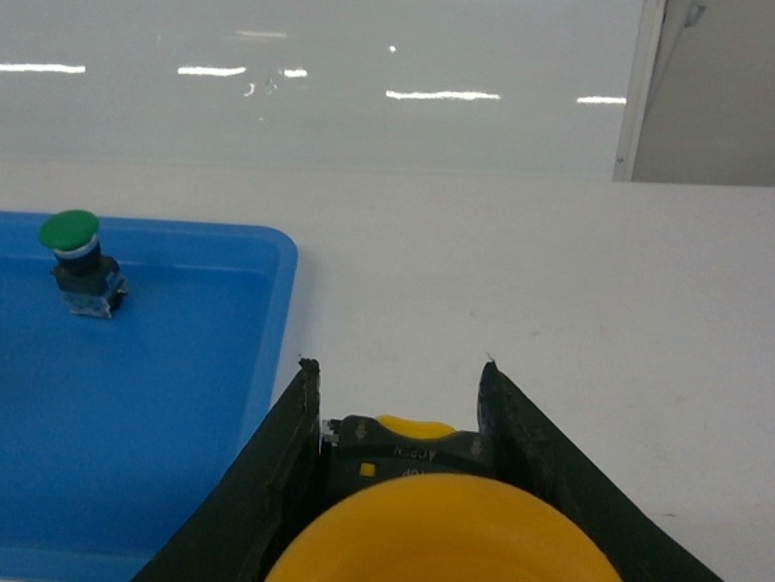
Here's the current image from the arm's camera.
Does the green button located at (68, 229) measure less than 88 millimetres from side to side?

yes

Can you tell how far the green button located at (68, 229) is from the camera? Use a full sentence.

Seen from the camera, the green button located at (68, 229) lies at a depth of 37 centimetres.

